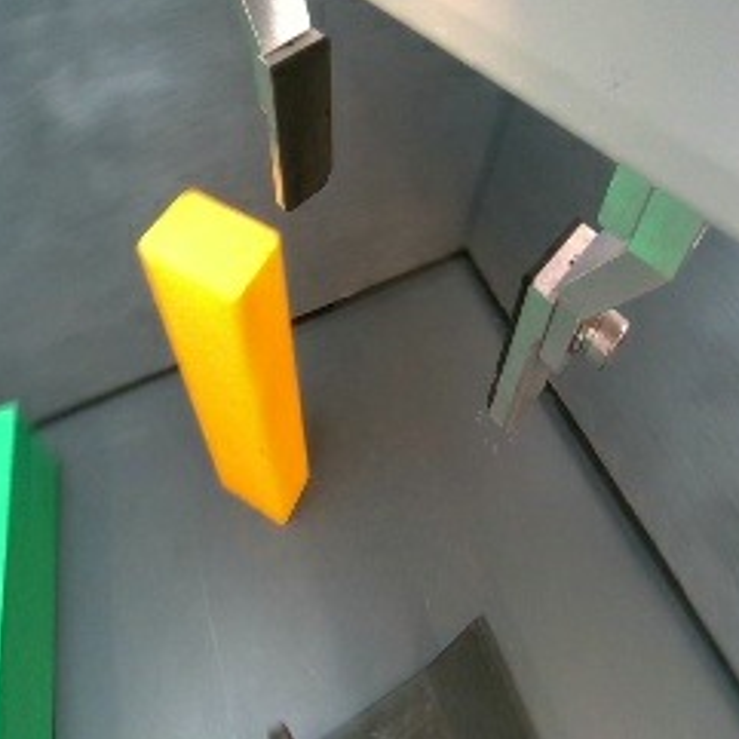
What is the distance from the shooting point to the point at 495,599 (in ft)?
0.911

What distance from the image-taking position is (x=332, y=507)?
30.2 cm

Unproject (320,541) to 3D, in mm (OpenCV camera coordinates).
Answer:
(-30, 79, 292)

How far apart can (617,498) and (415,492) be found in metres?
0.131

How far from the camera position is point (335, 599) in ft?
0.905

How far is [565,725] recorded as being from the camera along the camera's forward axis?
0.248 meters

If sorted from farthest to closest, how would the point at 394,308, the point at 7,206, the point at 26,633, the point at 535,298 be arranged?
the point at 394,308 → the point at 7,206 → the point at 26,633 → the point at 535,298

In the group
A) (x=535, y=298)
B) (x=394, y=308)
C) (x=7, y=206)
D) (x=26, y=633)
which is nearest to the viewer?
(x=535, y=298)

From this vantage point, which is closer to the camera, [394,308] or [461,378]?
[461,378]

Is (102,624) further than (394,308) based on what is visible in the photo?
No

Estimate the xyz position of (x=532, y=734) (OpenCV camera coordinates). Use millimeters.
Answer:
(73, 123, 214)

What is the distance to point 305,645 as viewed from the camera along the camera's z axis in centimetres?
26.4

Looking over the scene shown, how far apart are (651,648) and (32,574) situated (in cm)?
34.1

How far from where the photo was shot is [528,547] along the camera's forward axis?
293 mm

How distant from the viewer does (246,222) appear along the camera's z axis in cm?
19.7

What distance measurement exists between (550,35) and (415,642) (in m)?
0.248

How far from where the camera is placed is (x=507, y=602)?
0.277m

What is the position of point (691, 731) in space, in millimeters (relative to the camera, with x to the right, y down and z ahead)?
(167, 141, 248)

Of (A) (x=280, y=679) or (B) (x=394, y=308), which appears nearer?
(A) (x=280, y=679)

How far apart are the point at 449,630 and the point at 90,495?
23.1 centimetres

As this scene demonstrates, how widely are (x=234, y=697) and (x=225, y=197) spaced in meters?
0.241

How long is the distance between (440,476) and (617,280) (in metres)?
0.231

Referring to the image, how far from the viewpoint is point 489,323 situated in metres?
0.377
